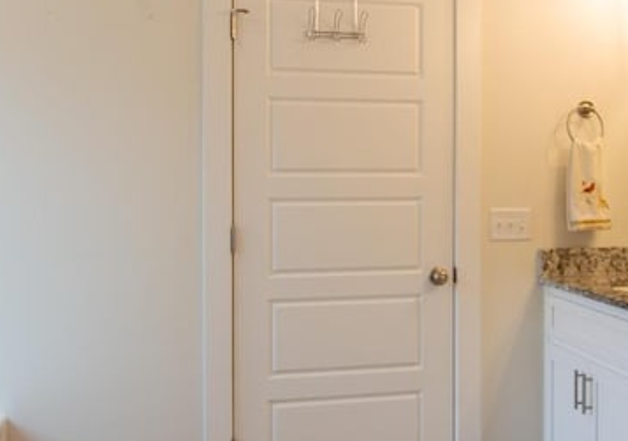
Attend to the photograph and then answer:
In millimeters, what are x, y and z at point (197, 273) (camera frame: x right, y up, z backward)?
(-411, -186, -2646)

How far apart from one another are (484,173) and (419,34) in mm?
595

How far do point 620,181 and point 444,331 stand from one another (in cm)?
95

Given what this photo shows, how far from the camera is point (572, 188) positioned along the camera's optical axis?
2760mm

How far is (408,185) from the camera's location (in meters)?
2.74

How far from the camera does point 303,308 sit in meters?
2.71

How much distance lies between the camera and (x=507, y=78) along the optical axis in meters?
2.78

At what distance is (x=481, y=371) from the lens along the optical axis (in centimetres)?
282

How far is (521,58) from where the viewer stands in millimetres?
2778

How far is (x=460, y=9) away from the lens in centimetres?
271

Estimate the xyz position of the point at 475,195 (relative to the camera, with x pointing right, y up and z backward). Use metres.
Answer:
(0.63, 0.10, -2.76)

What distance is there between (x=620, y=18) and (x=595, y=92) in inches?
12.7

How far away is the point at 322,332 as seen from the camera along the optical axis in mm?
2728

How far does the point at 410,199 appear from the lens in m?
2.75

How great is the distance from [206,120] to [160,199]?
32 cm

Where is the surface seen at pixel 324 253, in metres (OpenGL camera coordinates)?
(0.04, -0.12, -2.71)

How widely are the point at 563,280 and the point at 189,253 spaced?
4.66 ft

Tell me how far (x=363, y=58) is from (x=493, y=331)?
3.86ft
